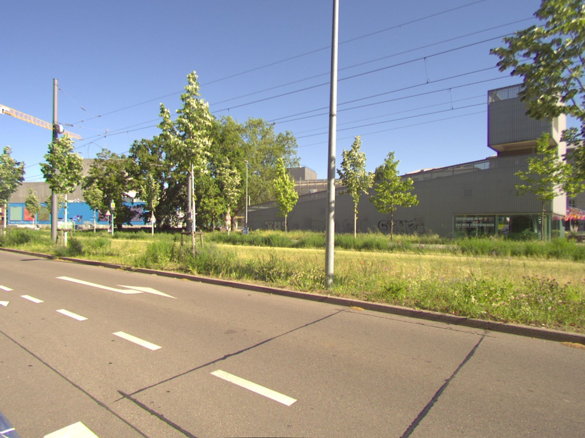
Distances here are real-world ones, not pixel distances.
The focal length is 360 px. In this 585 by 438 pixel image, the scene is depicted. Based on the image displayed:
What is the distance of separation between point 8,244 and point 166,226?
44599 millimetres

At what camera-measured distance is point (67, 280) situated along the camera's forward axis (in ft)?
29.5

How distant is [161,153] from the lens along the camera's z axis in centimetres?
6404

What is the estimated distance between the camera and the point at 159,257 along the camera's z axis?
11.5m

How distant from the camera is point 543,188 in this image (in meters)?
26.6

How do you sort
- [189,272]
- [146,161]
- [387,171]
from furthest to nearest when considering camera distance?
[146,161] → [387,171] → [189,272]

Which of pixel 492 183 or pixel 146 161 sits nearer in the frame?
pixel 492 183

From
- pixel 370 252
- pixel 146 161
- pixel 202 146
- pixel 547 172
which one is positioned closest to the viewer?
pixel 202 146

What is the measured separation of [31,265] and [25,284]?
4.67m

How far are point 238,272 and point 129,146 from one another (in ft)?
191

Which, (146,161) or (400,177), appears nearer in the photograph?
(400,177)

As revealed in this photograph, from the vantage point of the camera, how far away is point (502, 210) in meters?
33.1

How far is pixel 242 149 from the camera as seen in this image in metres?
59.0

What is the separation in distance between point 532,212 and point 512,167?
13.4 feet

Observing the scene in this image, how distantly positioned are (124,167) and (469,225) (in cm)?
4914

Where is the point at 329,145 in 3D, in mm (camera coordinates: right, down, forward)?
(736, -1434, 7340)

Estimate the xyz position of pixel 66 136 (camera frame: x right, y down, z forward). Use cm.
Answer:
(-1134, -404, 1756)

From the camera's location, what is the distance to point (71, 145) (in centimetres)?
1741

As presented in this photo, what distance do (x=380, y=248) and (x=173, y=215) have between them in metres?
48.1

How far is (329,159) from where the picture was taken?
286 inches

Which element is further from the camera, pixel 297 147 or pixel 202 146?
pixel 297 147

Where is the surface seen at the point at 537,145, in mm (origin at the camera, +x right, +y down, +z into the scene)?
(17908, -5285, 28142)

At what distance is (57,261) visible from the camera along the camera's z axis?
13386 mm
